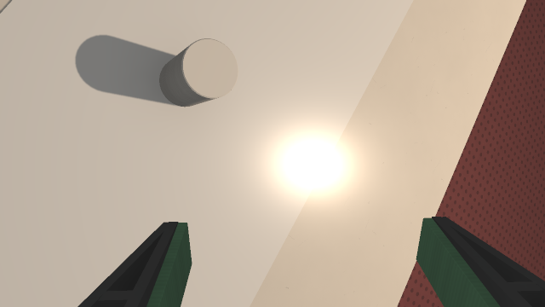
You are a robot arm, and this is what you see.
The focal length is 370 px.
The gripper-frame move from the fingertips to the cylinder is 49 mm to the left, 17 mm up and 145 mm forward.
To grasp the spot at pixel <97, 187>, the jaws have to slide left.
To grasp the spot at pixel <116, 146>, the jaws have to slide left.
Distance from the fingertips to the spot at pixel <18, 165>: 213 mm.
